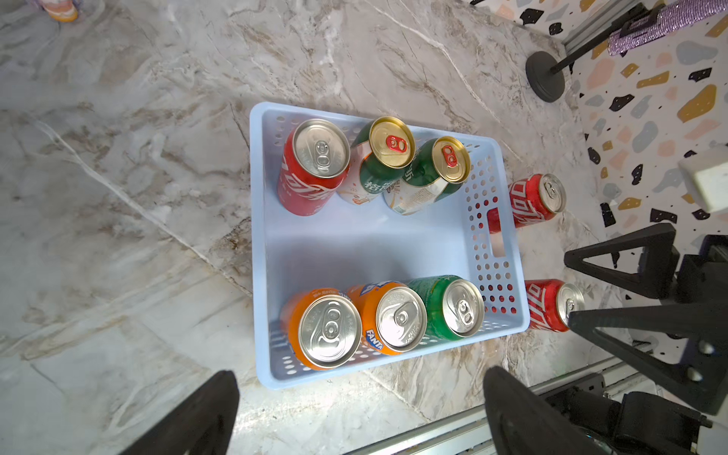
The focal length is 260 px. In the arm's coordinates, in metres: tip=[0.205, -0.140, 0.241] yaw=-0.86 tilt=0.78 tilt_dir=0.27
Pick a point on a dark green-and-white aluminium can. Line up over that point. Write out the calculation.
Dark green-and-white aluminium can: pixel (436, 174)
Going straight down, the gripper lands at: (302, 338)
Error right in the picture ≈ 0.135 m
Error up in the picture ≈ 0.150 m
Picture right, in the arm's axes = (cos(yaw), sin(yaw)) = (cos(-0.86), sin(-0.86)) = (0.652, -0.758)
Picture up, in the arm's axes = (-sin(yaw), cos(yaw)) = (0.758, 0.652)
Move = error right × picture right + error up × picture up = 0.135 × (0.652, -0.758) + 0.150 × (0.758, 0.652) = (0.202, -0.005) m
New position = tip + move = (0.205, -0.140) + (0.202, -0.005) = (0.407, -0.145) m
Distance to move = √(0.202² + (-0.005)²) = 0.202 m
Lined up to begin with (within 0.02 m)? 0.202 ≥ 0.02, so no
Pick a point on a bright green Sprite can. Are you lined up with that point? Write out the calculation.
Bright green Sprite can: pixel (451, 296)
Going straight down, the gripper lands at: (302, 338)
Error right in the picture ≈ 0.147 m
Error up in the picture ≈ 0.030 m
Picture right, in the arm's axes = (cos(yaw), sin(yaw)) = (cos(-0.86), sin(-0.86)) = (0.652, -0.758)
Picture up, in the arm's axes = (-sin(yaw), cos(yaw)) = (0.758, 0.652)
Move = error right × picture right + error up × picture up = 0.147 × (0.652, -0.758) + 0.030 × (0.758, 0.652) = (0.119, -0.092) m
New position = tip + move = (0.205, -0.140) + (0.119, -0.092) = (0.324, -0.232) m
Distance to move = √(0.119² + (-0.092)²) = 0.150 m
Lined up (within 0.02 m)? 0.150 ≥ 0.02, so no
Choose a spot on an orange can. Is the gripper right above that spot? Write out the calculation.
Orange can: pixel (390, 305)
Going straight down, the gripper lands at: (302, 338)
Error right in the picture ≈ 0.077 m
Error up in the picture ≈ 0.022 m
Picture right, in the arm's axes = (cos(yaw), sin(yaw)) = (cos(-0.86), sin(-0.86)) = (0.652, -0.758)
Picture up, in the arm's axes = (-sin(yaw), cos(yaw)) = (0.758, 0.652)
Move = error right × picture right + error up × picture up = 0.077 × (0.652, -0.758) + 0.022 × (0.758, 0.652) = (0.067, -0.044) m
New position = tip + move = (0.205, -0.140) + (0.067, -0.044) = (0.272, -0.184) m
Distance to move = √(0.067² + (-0.044)²) = 0.080 m
Lined up (within 0.02 m)? 0.080 ≥ 0.02, so no
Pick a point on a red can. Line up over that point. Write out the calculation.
Red can: pixel (317, 154)
Going straight down, the gripper lands at: (302, 338)
Error right in the picture ≈ 0.005 m
Error up in the picture ≈ 0.146 m
Picture right, in the arm's axes = (cos(yaw), sin(yaw)) = (cos(-0.86), sin(-0.86)) = (0.652, -0.758)
Picture up, in the arm's axes = (-sin(yaw), cos(yaw)) = (0.758, 0.652)
Move = error right × picture right + error up × picture up = 0.005 × (0.652, -0.758) + 0.146 × (0.758, 0.652) = (0.114, 0.091) m
New position = tip + move = (0.205, -0.140) + (0.114, 0.091) = (0.319, -0.049) m
Distance to move = √(0.114² + 0.091²) = 0.146 m
Lined up to begin with (within 0.02 m)? 0.146 ≥ 0.02, so no
